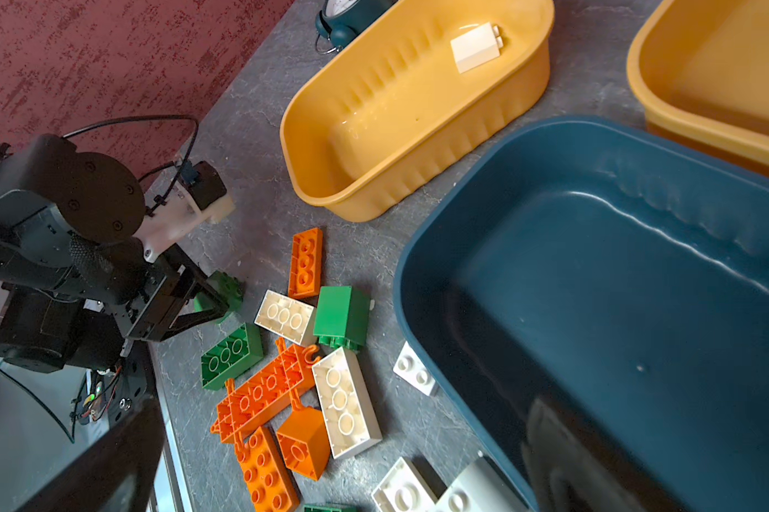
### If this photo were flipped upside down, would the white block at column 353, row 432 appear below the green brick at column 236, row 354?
no

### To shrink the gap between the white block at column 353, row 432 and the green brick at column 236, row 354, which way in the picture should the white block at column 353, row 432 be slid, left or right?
left

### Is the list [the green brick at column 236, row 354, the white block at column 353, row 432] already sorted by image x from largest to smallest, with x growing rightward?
no

